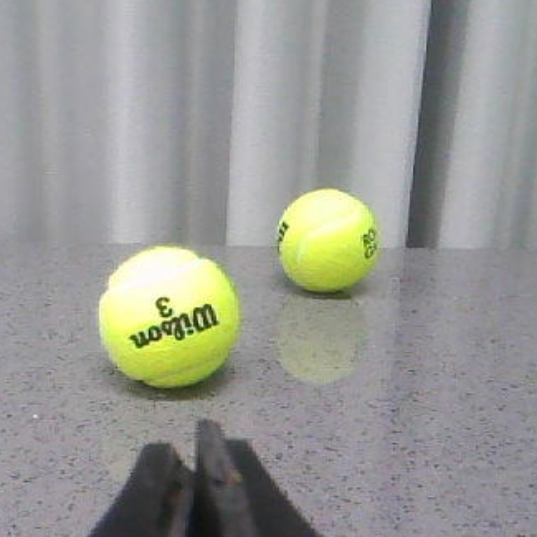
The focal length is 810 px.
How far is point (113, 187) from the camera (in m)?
0.66
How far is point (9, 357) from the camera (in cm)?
43.2
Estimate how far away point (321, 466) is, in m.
0.33
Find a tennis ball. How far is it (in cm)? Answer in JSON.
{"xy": [169, 318], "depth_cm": 36.5}
